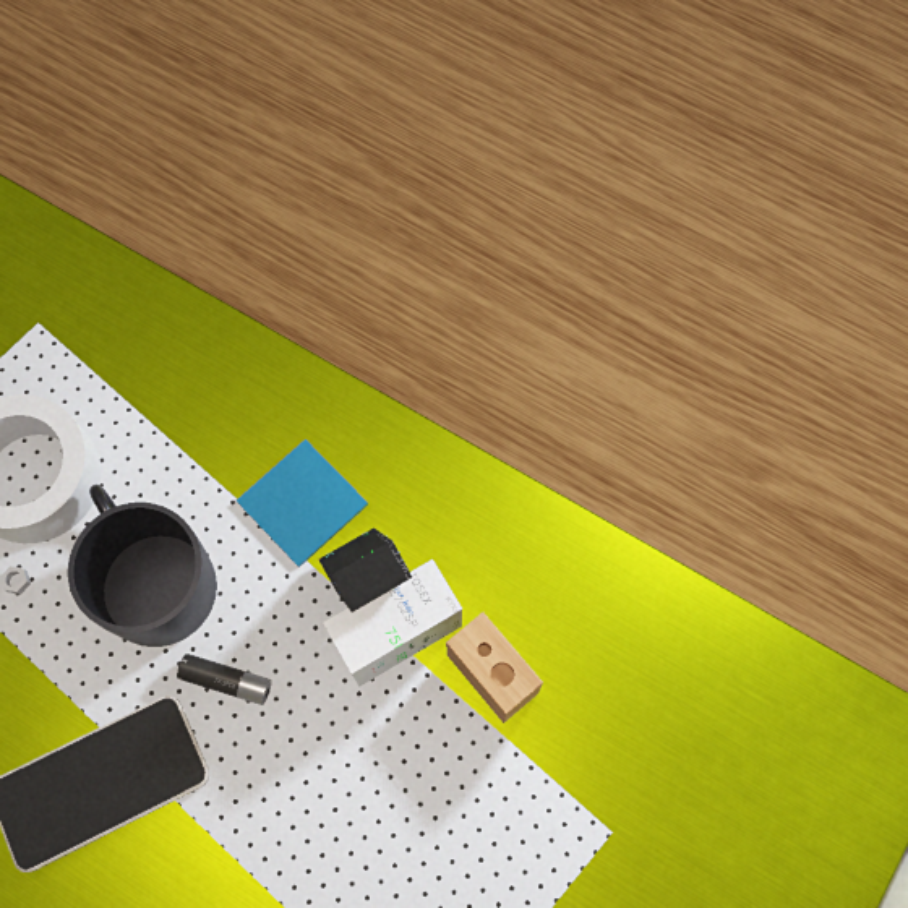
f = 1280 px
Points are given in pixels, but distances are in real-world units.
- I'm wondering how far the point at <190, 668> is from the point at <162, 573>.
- about 3.4 in
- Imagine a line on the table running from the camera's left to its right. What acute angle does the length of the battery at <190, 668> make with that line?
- about 17 deg
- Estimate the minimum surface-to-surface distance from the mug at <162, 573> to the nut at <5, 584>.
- about 2.2 in
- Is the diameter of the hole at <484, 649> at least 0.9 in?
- no
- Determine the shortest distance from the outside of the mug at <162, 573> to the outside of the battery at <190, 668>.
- about 0.5 in
